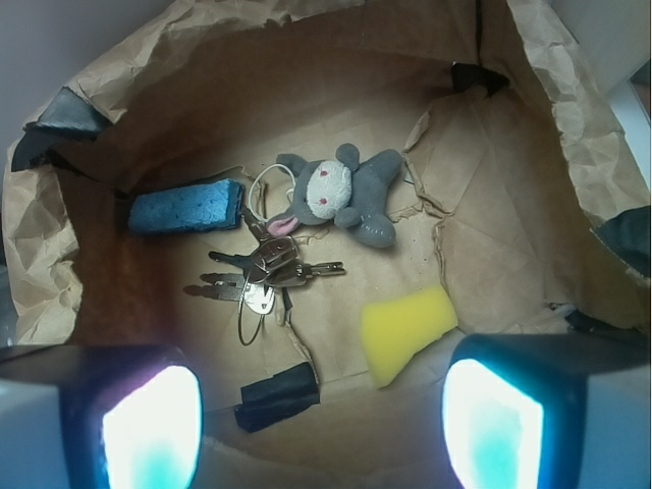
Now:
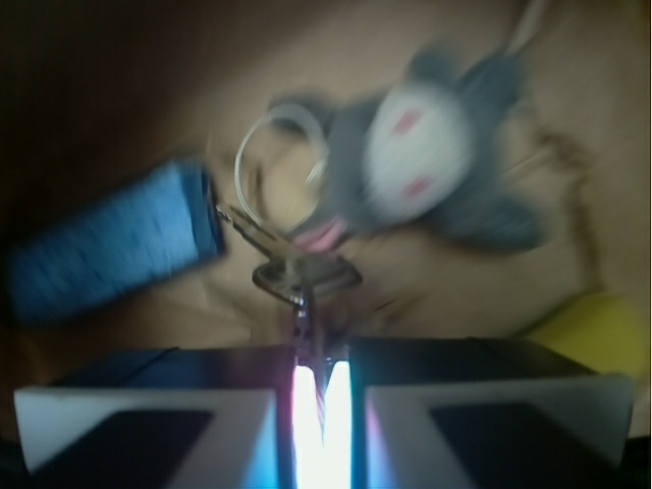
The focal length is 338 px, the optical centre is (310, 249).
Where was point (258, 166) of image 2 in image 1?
[265, 187]
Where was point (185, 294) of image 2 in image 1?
[214, 241]
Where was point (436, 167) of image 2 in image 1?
[330, 195]
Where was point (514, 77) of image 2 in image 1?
[391, 164]
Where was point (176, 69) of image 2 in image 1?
[238, 132]
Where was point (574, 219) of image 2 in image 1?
[430, 246]
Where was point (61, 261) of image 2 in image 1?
[162, 207]
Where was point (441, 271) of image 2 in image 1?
[349, 259]
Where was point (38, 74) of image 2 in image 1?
[177, 123]
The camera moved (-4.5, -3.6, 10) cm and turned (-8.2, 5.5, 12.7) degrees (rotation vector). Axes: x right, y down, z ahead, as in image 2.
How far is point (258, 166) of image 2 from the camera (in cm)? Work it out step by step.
In image 1: (265, 187)
Lens distortion: small
Corrected for the turn = (265, 187) rotated by (8.2, -5.5, -12.7) degrees = (211, 150)
Parallax in x = 211 - 258 = -47 px
Pixels from centre = 211 - 310 = -99 px
Depth = (focal length * move right - pixels from centre * move ahead) / parallax = (338 * (-4.5) - (-99) * 10) / (-47) = (-1521 - (-990)) / (-47) = -531 / (-47) = 11.3 cm
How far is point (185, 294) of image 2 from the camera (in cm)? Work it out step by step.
In image 1: (214, 241)
Lens distortion: small
Corrected for the turn = (214, 241) rotated by (8.2, -5.5, -12.7) degrees = (172, 217)
Parallax in y = 217 - 294 = -77 px
Pixels from centre = 217 - 249 = -32 px
Depth = (focal length * move down - pixels from centre * move ahead) / parallax = (338 * (-3.6) - (-32) * 10) / (-77) = (-1216.8 - (-320)) / (-77) = -896.8 / (-77) = 11.6 cm
